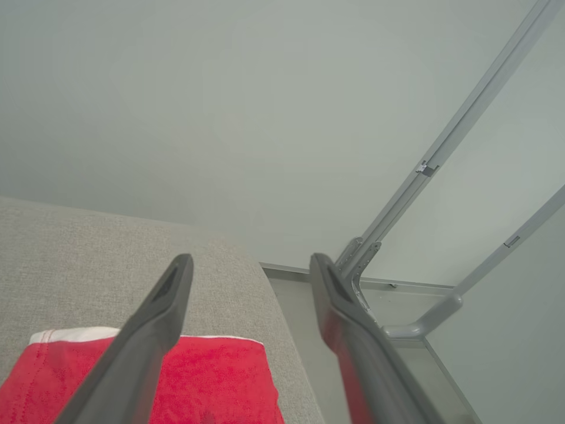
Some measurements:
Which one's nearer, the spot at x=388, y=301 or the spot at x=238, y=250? Looking at the spot at x=388, y=301 and the spot at x=238, y=250, the camera sits closer to the spot at x=238, y=250.
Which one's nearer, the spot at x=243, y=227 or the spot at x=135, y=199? Looking at the spot at x=243, y=227 and the spot at x=135, y=199, the camera sits closer to the spot at x=135, y=199.
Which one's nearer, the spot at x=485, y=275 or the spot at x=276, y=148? Looking at the spot at x=485, y=275 and the spot at x=276, y=148, the camera sits closer to the spot at x=276, y=148.
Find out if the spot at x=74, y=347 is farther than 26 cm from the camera No
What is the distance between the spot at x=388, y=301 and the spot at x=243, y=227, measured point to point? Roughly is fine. Between the spot at x=388, y=301 and the spot at x=243, y=227, the distance is 65 cm.
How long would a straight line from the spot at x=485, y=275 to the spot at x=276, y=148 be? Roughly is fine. The spot at x=485, y=275 and the spot at x=276, y=148 sit about 59 cm from each other.
